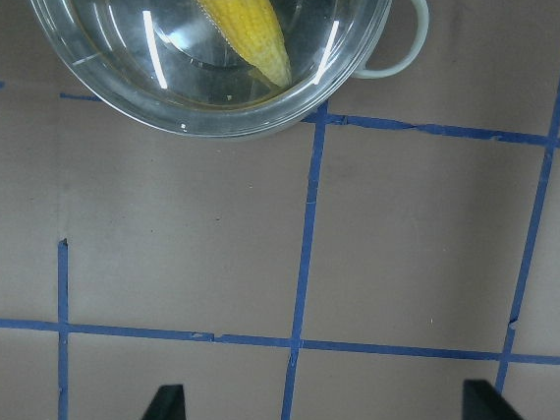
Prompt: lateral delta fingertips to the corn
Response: That's 4.5 centimetres to the left.

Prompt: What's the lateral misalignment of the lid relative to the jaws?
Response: 8.0 centimetres to the left, roughly.

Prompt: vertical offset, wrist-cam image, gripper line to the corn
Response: Nudge it 19.8 centimetres up.

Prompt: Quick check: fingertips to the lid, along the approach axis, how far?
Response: Roughly 26.0 centimetres.

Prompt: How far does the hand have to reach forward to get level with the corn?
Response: Around 19.5 centimetres forward.

